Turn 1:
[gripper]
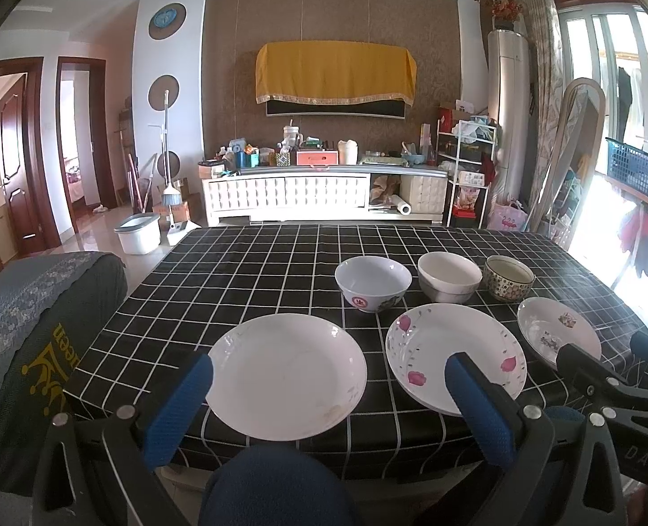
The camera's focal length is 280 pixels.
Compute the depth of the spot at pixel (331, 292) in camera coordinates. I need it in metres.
0.440 meters
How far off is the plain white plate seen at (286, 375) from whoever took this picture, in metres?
0.284 meters
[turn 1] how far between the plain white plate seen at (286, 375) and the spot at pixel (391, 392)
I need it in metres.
0.117 meters
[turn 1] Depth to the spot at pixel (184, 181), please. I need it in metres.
1.769 meters
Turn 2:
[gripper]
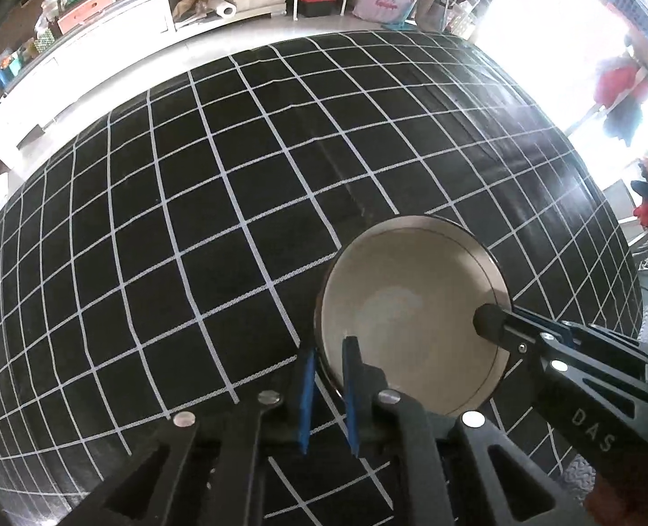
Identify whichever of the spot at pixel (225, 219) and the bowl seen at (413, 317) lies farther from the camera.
the spot at pixel (225, 219)
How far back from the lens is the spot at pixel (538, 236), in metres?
0.188 meters
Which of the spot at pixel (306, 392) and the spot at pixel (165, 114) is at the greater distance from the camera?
the spot at pixel (165, 114)
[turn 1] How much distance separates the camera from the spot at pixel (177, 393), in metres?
0.074 meters
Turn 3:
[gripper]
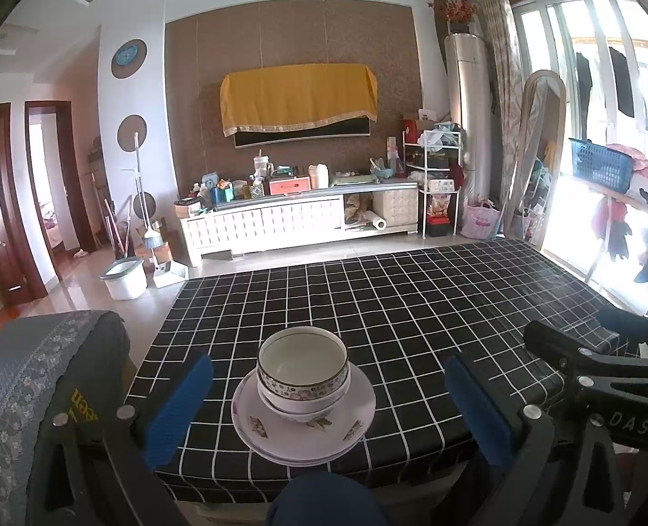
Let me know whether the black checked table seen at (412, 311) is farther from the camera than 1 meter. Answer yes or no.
no
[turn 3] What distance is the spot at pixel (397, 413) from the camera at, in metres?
0.312 meters
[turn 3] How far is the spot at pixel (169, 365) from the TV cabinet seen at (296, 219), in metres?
1.448 meters
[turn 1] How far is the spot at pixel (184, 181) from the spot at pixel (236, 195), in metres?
0.482 meters
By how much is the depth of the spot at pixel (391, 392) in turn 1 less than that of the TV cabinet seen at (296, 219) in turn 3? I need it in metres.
1.510 meters
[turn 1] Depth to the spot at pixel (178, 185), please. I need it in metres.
1.685 meters
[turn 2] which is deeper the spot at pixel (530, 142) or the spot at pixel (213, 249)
the spot at pixel (530, 142)
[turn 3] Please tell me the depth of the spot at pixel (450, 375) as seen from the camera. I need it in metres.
0.100 meters
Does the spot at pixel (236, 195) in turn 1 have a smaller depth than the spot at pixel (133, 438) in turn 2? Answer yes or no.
no
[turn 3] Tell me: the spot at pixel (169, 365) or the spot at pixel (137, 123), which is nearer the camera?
the spot at pixel (169, 365)
